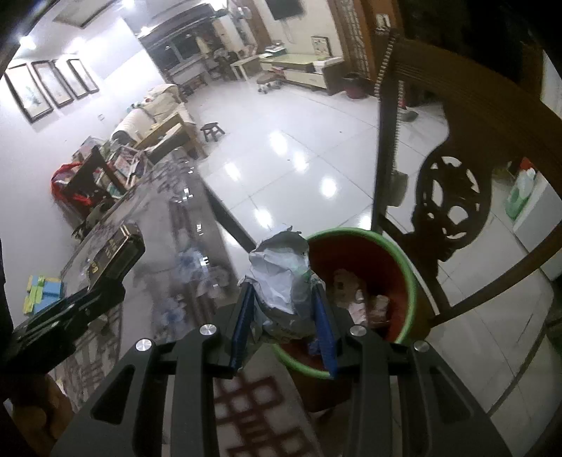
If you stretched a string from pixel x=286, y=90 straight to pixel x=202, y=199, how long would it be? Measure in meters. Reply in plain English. The distance of pixel x=286, y=90 from pixel x=202, y=199 is about 2.852 meters.
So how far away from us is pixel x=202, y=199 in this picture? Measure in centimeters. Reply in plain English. In this image, the depth of pixel x=202, y=199 is roughly 44.2 centimeters.
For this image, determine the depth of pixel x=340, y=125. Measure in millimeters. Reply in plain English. The depth of pixel x=340, y=125 is 1650 millimeters.
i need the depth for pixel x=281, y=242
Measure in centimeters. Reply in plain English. Pixel x=281, y=242 is at a depth of 11.9 centimeters.
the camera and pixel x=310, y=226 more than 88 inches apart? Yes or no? No
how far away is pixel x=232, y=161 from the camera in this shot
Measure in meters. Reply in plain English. The z-distance from the camera to pixel x=232, y=161 is 1.844 meters.
